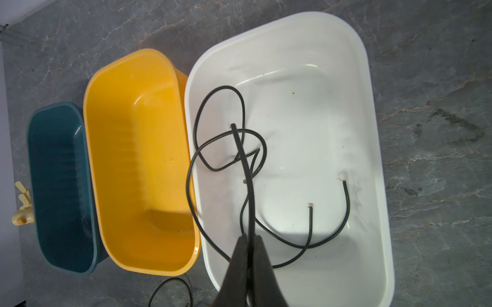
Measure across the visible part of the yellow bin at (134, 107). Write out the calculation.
Real size: about 24.5 cm
Edges: (132, 53), (149, 273)
Size in the image = sqrt((149 - 132)^2 + (273 - 53)^2) = 221 px
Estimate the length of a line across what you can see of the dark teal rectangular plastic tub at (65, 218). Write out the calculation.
Real size: about 24.6 cm
Edges: (47, 106), (77, 274)
Size in the image = sqrt((77 - 47)^2 + (274 - 106)^2) = 171 px
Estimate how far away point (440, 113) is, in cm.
16.2
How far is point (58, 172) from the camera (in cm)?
32.1
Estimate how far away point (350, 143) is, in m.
0.18
